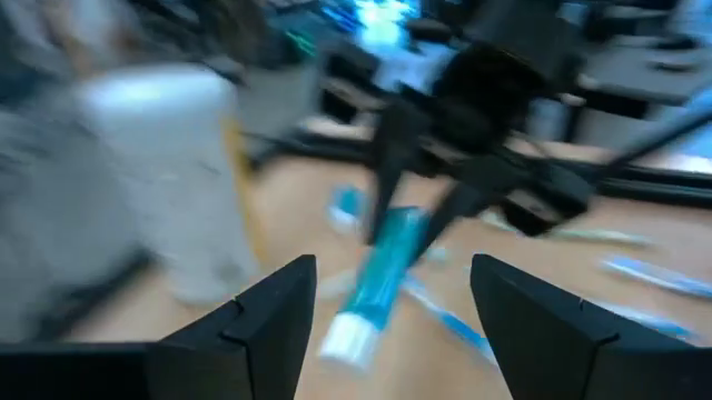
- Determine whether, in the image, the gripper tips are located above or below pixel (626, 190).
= Below
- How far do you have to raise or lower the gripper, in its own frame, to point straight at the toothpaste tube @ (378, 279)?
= 32 mm down
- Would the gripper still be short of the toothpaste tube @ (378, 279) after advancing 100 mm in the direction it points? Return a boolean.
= False
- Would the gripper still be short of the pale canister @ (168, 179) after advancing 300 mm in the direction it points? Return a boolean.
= False
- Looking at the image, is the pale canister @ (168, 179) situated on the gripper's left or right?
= left
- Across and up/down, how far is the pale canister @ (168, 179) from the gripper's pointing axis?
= 162 mm left; 24 mm down
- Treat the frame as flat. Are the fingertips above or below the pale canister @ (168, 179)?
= Below
